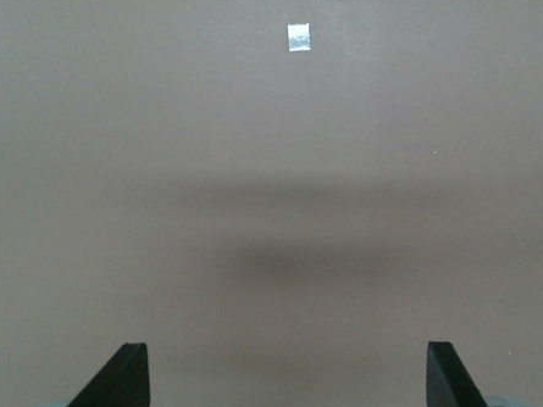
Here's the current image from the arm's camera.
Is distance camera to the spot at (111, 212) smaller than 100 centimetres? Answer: yes
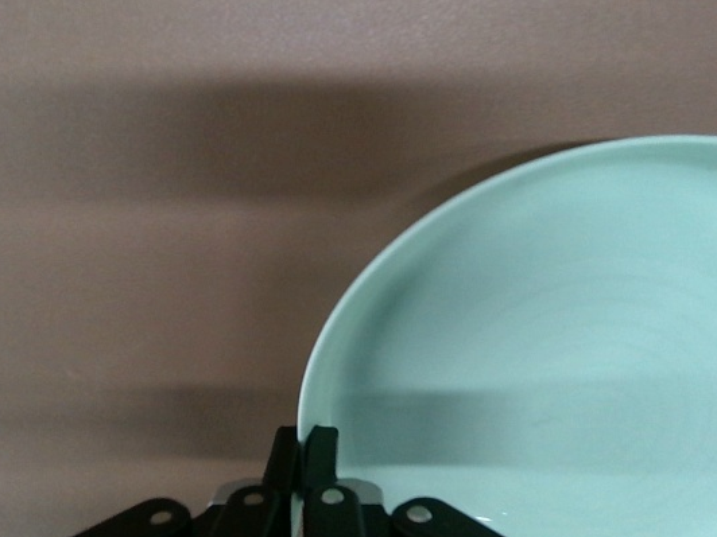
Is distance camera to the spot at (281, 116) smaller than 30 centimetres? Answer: yes
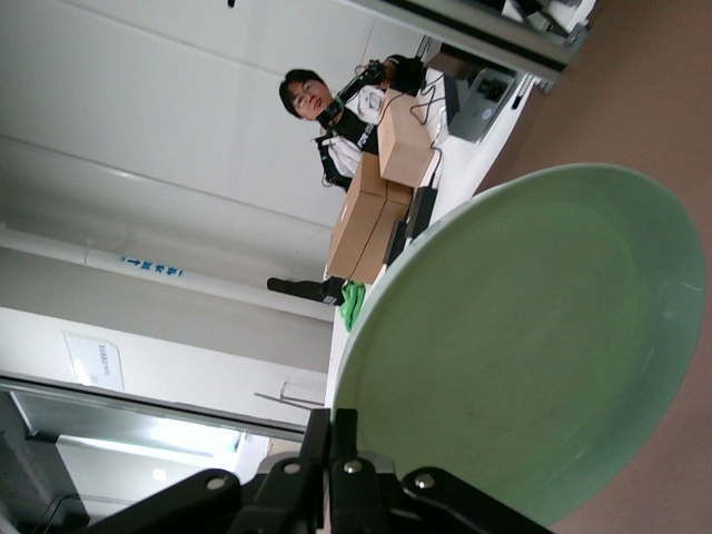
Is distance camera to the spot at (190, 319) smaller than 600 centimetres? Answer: yes
